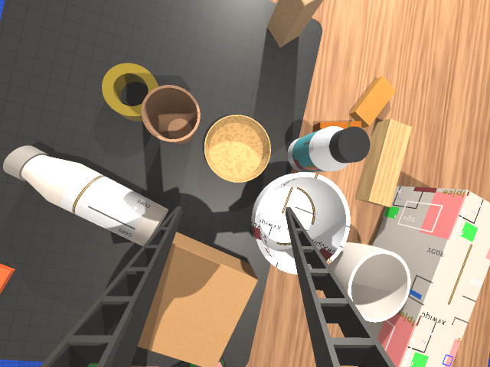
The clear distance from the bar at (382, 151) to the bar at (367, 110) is 1 cm.
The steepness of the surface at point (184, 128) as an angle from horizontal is 0°.
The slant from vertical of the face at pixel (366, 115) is 89°.
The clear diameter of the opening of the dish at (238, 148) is 7 cm.
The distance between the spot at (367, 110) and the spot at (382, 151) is 6 cm.
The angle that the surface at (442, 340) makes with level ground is 0°.
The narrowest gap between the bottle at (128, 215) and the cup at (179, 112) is 6 cm.
